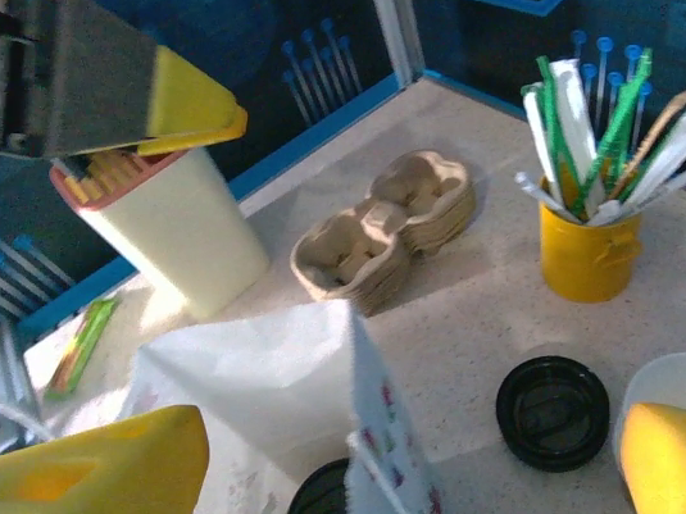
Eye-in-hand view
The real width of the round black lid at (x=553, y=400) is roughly 87 millimeters.
